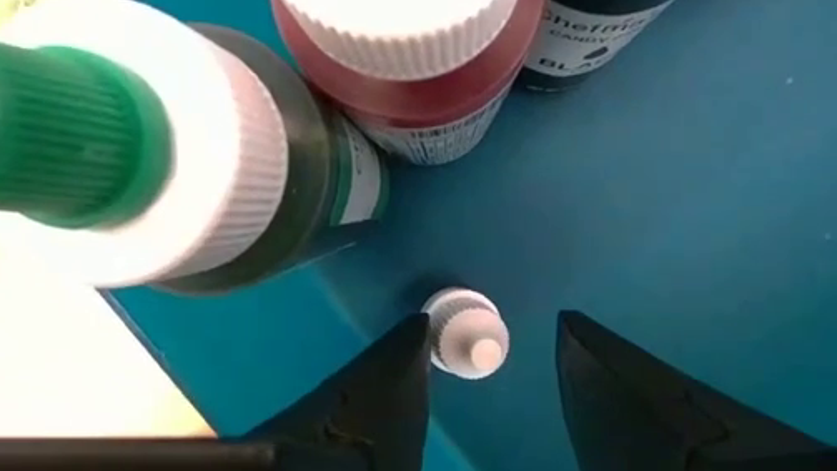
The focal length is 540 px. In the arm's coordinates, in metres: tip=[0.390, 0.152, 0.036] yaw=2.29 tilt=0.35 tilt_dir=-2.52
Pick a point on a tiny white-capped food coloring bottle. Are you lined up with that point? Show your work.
Tiny white-capped food coloring bottle: pixel (465, 340)
Spot straight below the gripper: (495, 335)
Error right in the image ≈ -0.006 m
Error up in the image ≈ -0.001 m
Image right, in the arm's axes = (cos(yaw), sin(yaw)) = (cos(2.29), sin(2.29)) = (-0.659, 0.752)
Image up, in the arm's axes = (-sin(yaw), cos(yaw)) = (-0.752, -0.659)
Move = error right * image right + error up * image up = -0.006 * (-0.659, 0.752) + (-0.001) * (-0.752, -0.659) = (0.005, -0.004) m
Target = tip + move = (0.390, 0.152) + (0.005, -0.004) = (0.395, 0.148) m
Length of the move = sqrt(0.005^2 + (-0.004)^2) = 0.006 m
Lined up (within 0.02 m)? 0.006 < 0.02, so yes
